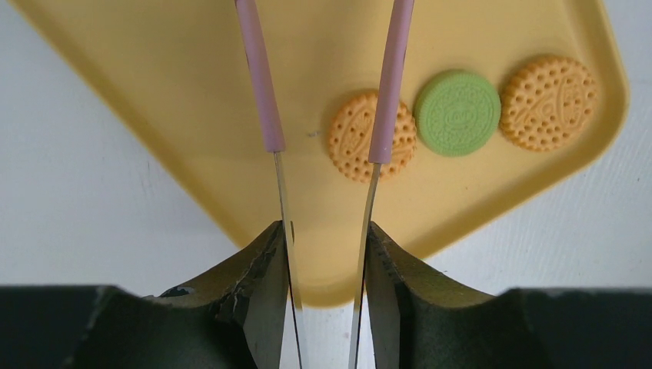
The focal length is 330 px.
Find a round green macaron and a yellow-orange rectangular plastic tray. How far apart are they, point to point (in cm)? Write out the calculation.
Round green macaron: pixel (458, 101), depth ≈ 17.4 cm
Yellow-orange rectangular plastic tray: pixel (154, 51), depth ≈ 16.8 cm
Gap across the image ≈ 15.8 cm
Depth gap = 17.4 − 16.8 = 0.6 cm
Total distance = √(gap across the image² + depth gap²) = √(15.8² + 0.6²) = 15.8 cm
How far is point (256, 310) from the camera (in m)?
0.08
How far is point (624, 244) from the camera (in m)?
0.22
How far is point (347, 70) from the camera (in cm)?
17.4
